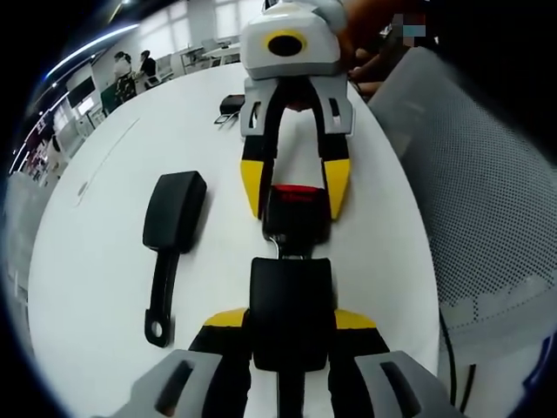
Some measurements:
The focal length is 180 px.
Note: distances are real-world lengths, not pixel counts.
how far the spot at [435, 303] from the spot at [156, 246]
No need to be exact.
They're about 0.25 m apart.

So how far is the spot at [238, 263] from the spot at [387, 87]? No need to be exact.
0.37 m or so.

Find the depth of the spot at [156, 246]. No need to be exact.
Depth: 0.12 m.

How do the spot at [238, 263] and the spot at [286, 164] compare, which is closer to the camera?
It's the spot at [238, 263].

depth of the spot at [435, 303]
No need to be exact.
Roughly 0.12 m.

In the actual world, the spot at [311, 134] is how far from the spot at [286, 164]? No need to be exact.
~0.07 m

